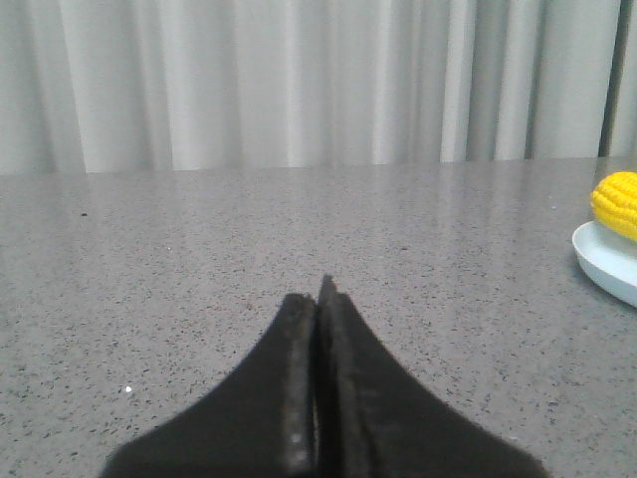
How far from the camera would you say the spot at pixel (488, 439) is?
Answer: The distance from the camera to the spot at pixel (488, 439) is 0.063 m.
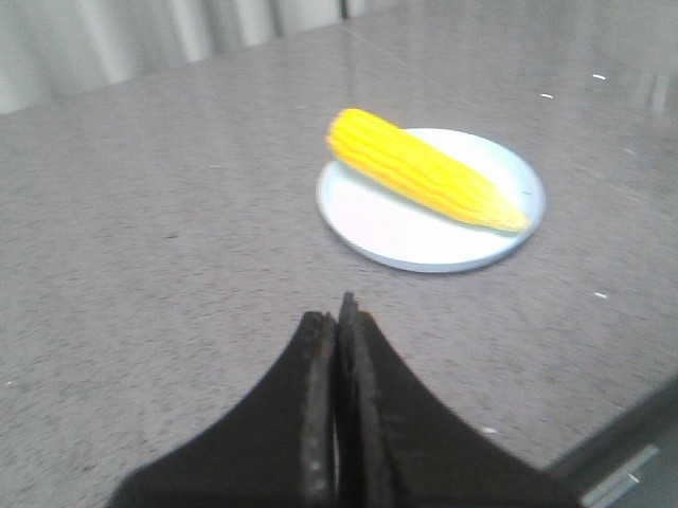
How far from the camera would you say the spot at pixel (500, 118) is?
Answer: The distance from the camera to the spot at pixel (500, 118) is 0.558 m.
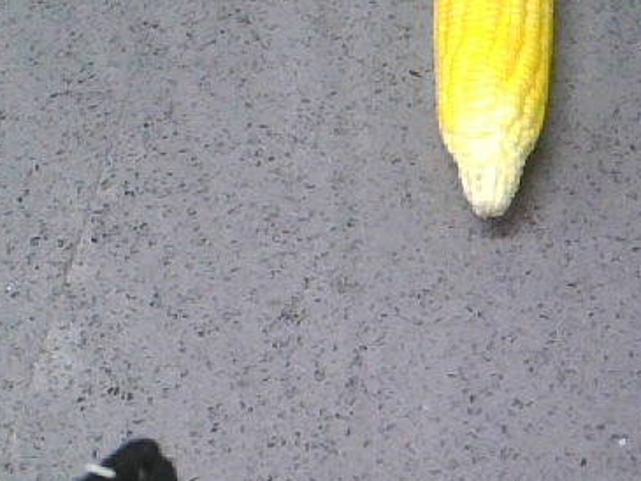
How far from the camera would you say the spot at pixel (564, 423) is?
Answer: The distance from the camera to the spot at pixel (564, 423) is 0.280 m.
